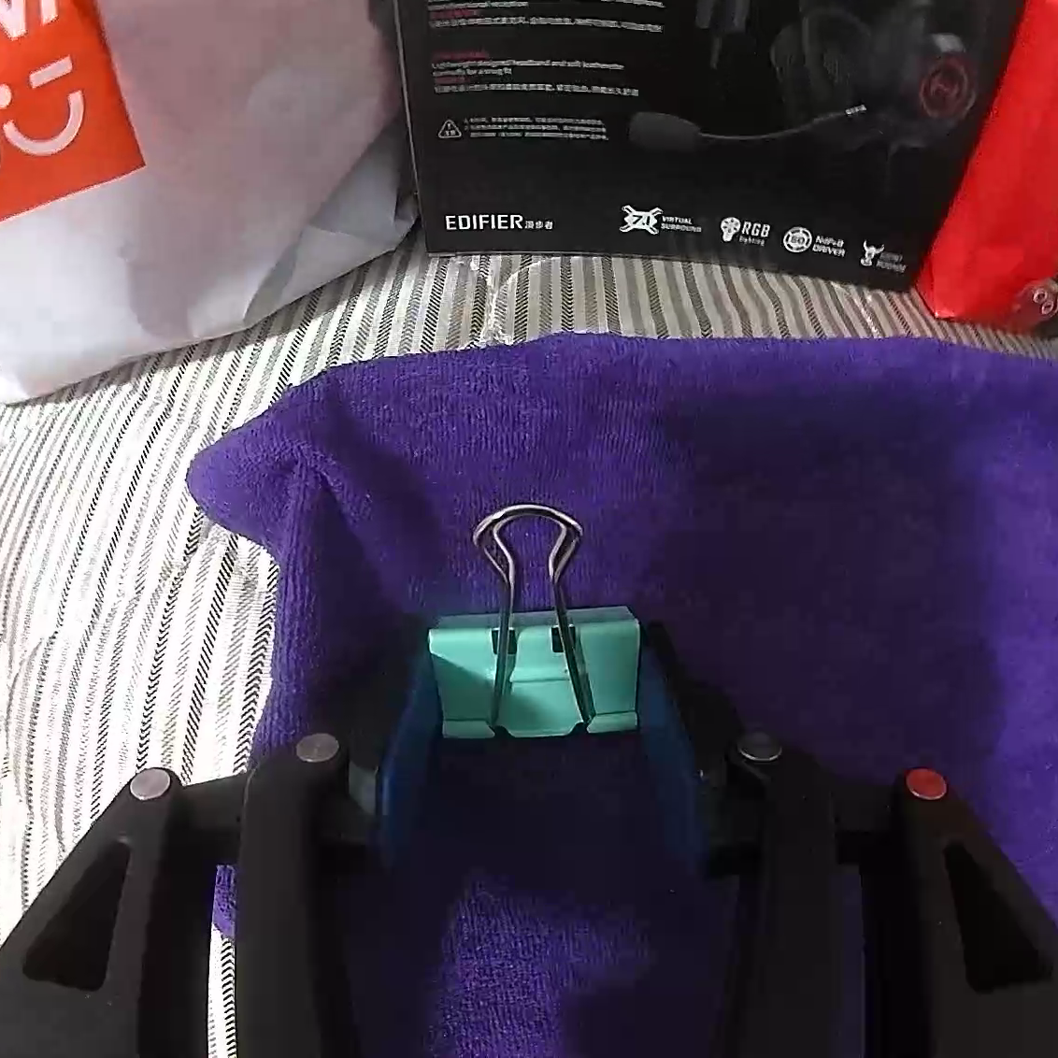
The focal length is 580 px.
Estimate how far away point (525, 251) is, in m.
0.206
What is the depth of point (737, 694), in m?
0.121
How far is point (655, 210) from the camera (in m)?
0.188
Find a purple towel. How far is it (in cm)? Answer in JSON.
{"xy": [864, 536], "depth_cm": 14.0}
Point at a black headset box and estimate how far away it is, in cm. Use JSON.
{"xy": [723, 51], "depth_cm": 13.3}
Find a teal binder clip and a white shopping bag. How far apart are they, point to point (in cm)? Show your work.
Teal binder clip: at (536, 671), depth ≈ 11.1 cm
White shopping bag: at (136, 93), depth ≈ 8.5 cm
Gap in the image plane ≈ 15.9 cm
Depth gap = 11.1 − 8.5 = 2.6 cm
Straight-line distance = √(gap in the image plane² + depth gap²) = √(15.9² + 2.6²) = 16.1 cm
